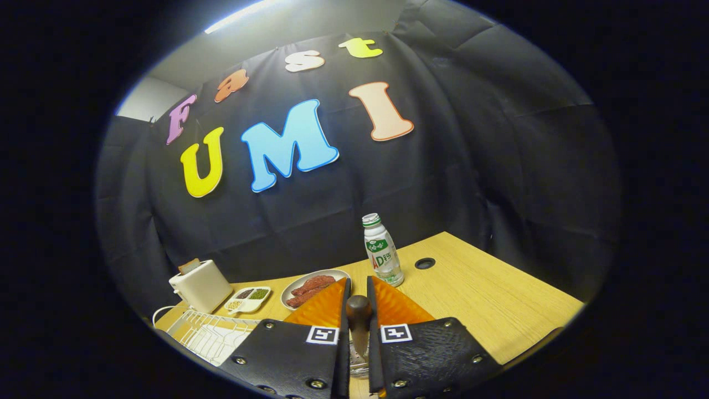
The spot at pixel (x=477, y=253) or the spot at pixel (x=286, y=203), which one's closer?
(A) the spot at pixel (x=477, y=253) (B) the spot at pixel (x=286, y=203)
(A)
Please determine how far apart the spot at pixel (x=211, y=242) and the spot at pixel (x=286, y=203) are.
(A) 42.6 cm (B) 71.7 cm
(A)
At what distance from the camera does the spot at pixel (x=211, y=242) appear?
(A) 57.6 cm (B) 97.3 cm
(A)
